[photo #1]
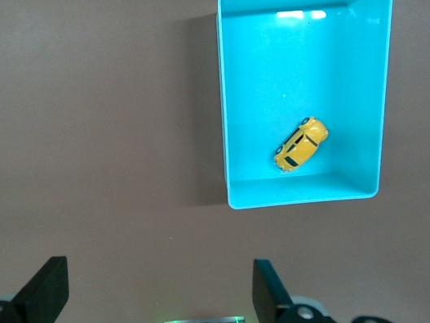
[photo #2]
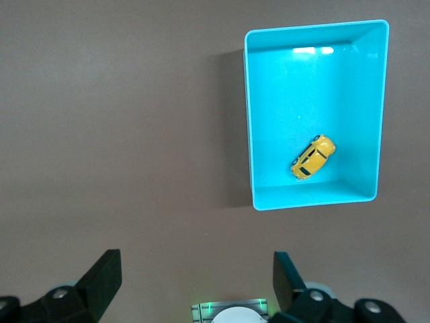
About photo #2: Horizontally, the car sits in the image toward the right.
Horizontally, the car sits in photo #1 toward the right.
